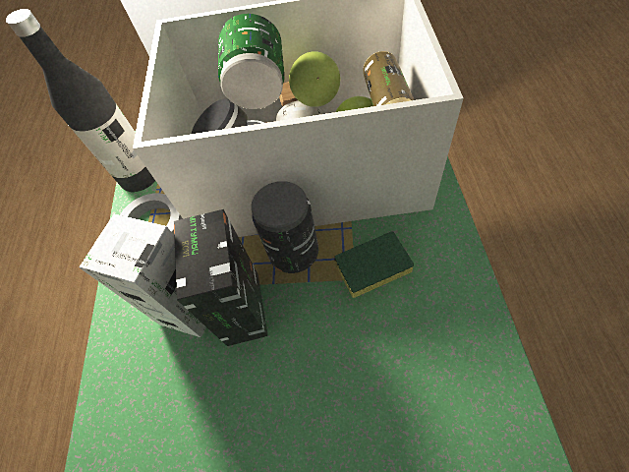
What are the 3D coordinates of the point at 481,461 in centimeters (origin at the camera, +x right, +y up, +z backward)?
(19.1, -25.8, -45.0)

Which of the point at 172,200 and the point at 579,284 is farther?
the point at 579,284

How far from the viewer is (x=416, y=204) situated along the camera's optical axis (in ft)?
2.001

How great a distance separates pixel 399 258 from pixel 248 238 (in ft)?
0.794

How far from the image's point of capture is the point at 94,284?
1.327 metres

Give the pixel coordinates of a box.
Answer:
(218, 278)

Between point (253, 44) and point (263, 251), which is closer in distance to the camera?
point (253, 44)

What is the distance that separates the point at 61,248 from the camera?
141.8 centimetres

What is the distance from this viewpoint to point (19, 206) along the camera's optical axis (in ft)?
5.057

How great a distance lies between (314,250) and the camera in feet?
1.879

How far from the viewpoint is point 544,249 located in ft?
4.014

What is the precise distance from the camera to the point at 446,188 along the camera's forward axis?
64.6 cm

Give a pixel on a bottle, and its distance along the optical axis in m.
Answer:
[85,106], 0.554 m

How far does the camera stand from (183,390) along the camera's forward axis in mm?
525

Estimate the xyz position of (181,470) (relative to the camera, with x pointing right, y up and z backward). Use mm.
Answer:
(-161, -284, -477)

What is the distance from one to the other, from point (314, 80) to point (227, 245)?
31.0cm

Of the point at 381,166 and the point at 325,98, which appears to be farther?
the point at 325,98

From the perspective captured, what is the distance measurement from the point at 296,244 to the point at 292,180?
0.285 feet

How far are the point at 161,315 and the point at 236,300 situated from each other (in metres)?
0.134

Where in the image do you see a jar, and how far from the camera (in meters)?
[285, 226], 0.485 meters
